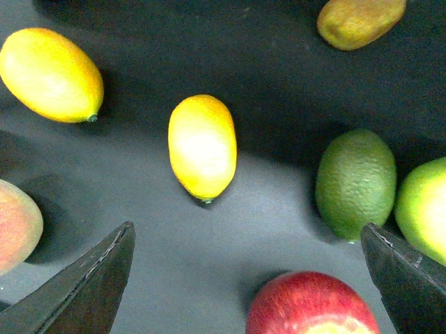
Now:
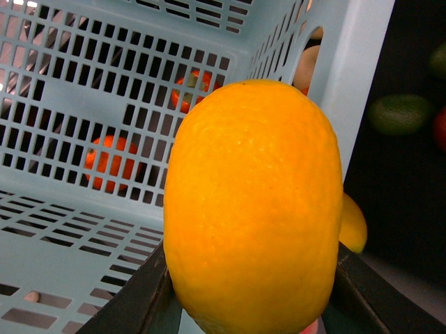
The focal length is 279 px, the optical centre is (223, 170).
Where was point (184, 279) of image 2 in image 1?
moved
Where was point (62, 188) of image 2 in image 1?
out of view
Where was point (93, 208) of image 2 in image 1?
out of view
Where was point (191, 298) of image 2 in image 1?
moved
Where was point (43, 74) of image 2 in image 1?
out of view
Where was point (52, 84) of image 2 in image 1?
out of view
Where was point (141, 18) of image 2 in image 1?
out of view
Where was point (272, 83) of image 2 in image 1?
moved
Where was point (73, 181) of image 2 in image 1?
out of view
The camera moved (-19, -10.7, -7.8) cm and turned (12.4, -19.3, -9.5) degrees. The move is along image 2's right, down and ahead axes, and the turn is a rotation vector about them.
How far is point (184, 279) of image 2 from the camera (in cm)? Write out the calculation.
In image 1: it moved, so can't triangulate
Estimated depth ≈ 6.7 cm
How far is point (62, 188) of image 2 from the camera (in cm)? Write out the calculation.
In image 1: out of view, so can't triangulate
Estimated depth ≈ 28.8 cm
